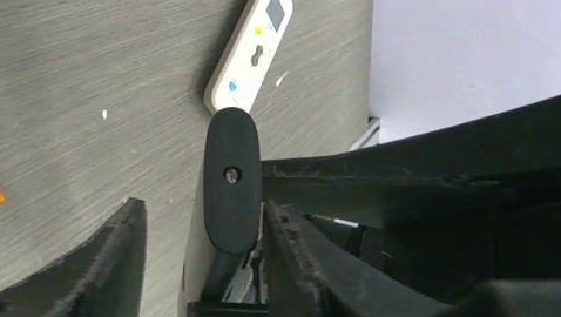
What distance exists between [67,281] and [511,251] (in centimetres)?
12.9

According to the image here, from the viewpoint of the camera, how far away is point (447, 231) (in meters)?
0.178

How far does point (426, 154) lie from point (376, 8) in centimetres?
63.7

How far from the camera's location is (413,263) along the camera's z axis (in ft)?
0.609

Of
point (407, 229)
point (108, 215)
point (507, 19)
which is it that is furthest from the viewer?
point (507, 19)

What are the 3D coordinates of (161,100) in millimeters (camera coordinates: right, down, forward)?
(-82, -40, 338)

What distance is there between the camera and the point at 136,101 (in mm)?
317

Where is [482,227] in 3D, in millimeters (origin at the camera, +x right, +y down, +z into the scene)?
(63, 22, 168)

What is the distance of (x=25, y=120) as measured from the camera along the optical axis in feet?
0.799

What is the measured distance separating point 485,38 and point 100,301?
28.40 inches

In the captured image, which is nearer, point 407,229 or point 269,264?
point 269,264

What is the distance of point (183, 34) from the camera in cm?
34.9

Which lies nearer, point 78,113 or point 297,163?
point 297,163

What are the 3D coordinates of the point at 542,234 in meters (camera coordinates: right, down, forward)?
(0.073, 0.021, 0.153)

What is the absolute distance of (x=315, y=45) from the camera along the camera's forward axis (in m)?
0.559

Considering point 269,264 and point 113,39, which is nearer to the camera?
point 269,264

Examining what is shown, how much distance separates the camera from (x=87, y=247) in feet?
0.329

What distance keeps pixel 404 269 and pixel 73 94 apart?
7.59 inches

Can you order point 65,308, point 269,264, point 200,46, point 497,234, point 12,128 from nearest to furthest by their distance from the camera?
point 65,308, point 269,264, point 497,234, point 12,128, point 200,46

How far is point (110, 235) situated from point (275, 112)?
0.398 meters

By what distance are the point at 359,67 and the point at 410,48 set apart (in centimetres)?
9.4

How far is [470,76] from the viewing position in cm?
73.4

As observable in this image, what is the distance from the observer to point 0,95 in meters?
0.229
